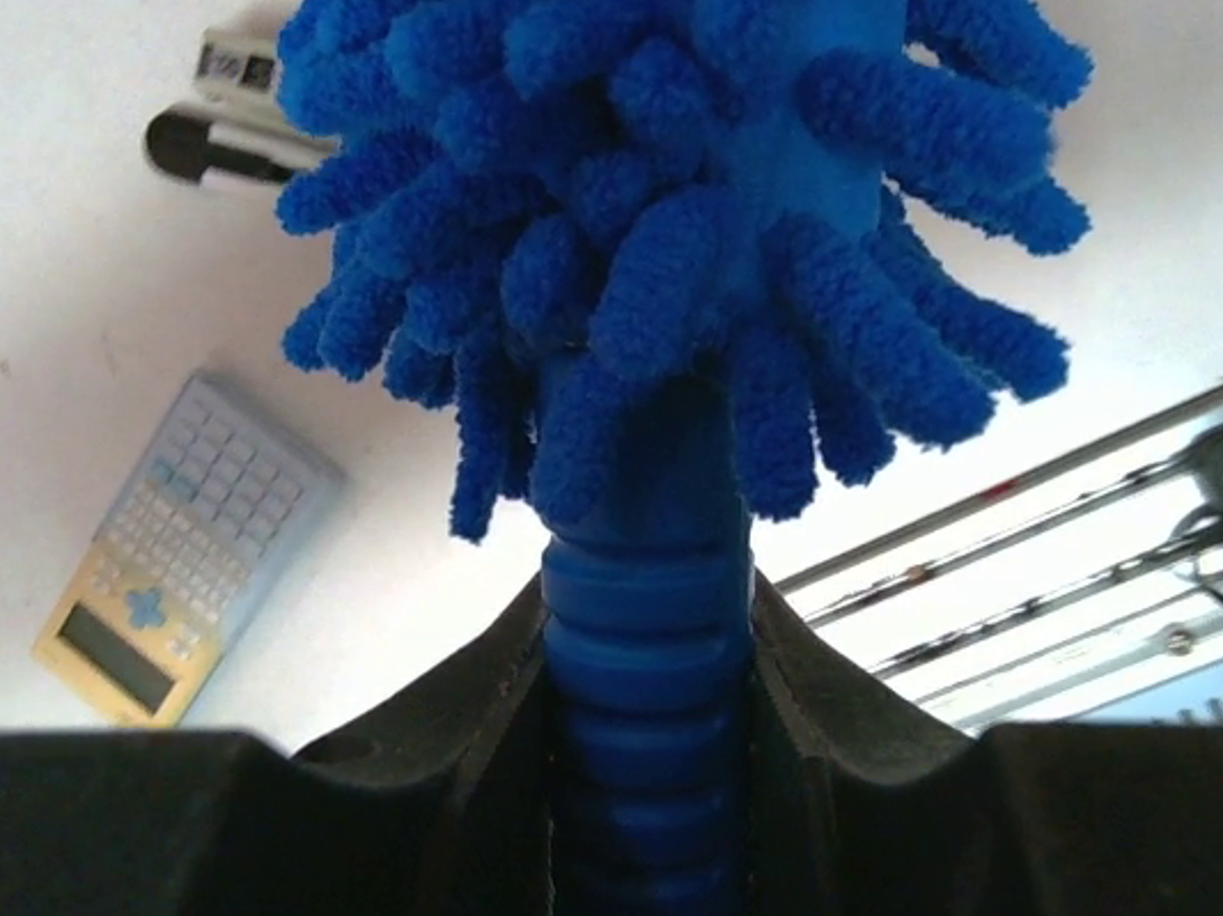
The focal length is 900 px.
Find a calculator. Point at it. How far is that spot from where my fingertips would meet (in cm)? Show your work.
Where the fingertips would meet: at (648, 578), depth ≈ 14.9 cm
Calculator: at (228, 494), depth ≈ 38.3 cm
Forward = object depth − fingertip depth = 38.3 − 14.9 = 23.4 cm
Right of the fingertips ≈ -18.2 cm
Down from the fingertips ≈ -0.7 cm
Distance = √(forward² + right² + down²) = √(23.4² + (-18.2)² + (-0.7)²) = 29.7 cm
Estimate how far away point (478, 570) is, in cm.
38.5
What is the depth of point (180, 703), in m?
0.402
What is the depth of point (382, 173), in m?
0.094
